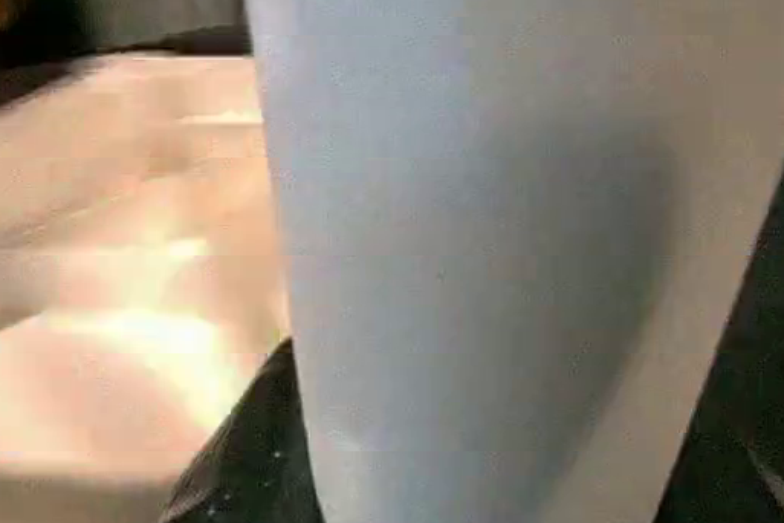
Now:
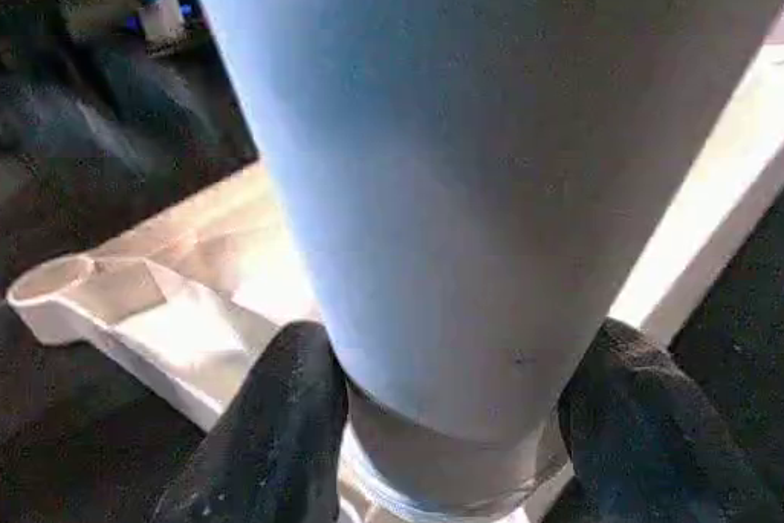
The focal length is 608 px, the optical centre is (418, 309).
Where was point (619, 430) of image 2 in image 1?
on the gripper
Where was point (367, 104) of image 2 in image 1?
moved
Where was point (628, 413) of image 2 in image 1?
on the gripper
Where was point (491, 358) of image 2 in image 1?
moved
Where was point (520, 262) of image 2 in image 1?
moved
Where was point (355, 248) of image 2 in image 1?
moved
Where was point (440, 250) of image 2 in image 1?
moved
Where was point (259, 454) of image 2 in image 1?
on the gripper
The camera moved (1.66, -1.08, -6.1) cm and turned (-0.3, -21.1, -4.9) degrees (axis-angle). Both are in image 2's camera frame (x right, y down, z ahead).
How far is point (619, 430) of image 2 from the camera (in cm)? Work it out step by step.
In image 1: it moves with the camera, so can't triangulate
Depth by eye ≈ 8.2 cm
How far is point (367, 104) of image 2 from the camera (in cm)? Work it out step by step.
In image 1: it moved, so can't triangulate
Depth by eye ≈ 4.9 cm
